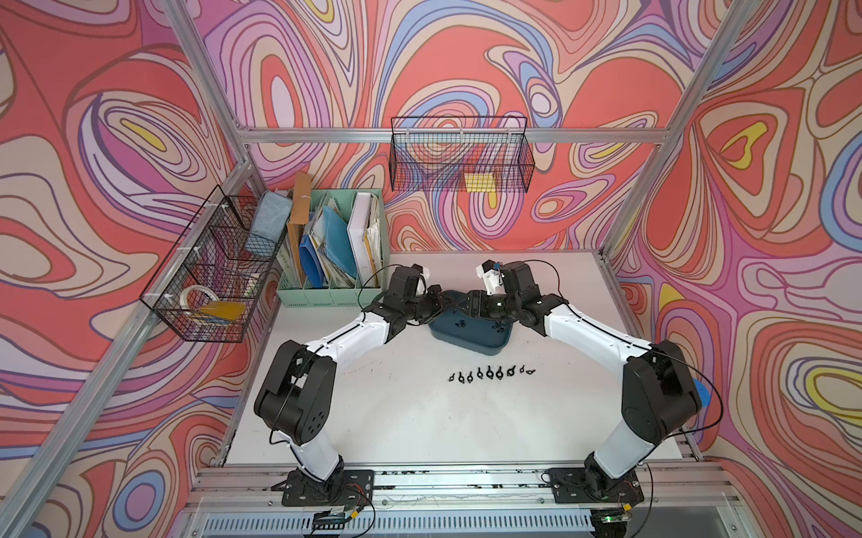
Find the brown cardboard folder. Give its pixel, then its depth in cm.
(301, 212), 87.4 cm
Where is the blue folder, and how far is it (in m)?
(338, 245), 0.960 m
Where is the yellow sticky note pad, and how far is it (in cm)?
(486, 185), 84.4 cm
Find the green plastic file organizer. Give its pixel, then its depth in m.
(338, 260), 0.969 m
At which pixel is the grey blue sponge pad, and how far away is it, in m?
(272, 214), 0.824 m
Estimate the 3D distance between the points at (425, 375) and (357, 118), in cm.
73.2
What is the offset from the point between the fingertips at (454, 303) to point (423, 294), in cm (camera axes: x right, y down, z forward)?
-8.1, -2.5, -6.0
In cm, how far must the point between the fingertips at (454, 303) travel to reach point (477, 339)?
15.0
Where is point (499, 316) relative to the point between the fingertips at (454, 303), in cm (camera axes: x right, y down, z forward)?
9.8, 2.4, -11.4
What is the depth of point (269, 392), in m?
0.48
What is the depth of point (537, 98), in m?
0.86
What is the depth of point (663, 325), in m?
0.97
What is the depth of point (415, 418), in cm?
85.6
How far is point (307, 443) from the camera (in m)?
0.48
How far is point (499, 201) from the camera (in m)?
1.11
